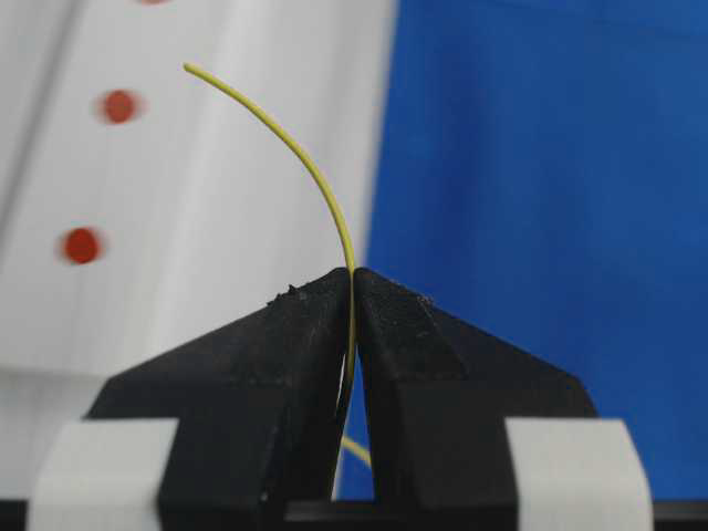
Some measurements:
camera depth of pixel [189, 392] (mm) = 74
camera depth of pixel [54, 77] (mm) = 307
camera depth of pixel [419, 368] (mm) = 84
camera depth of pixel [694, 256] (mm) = 330
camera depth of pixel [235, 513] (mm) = 61
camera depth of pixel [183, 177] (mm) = 303
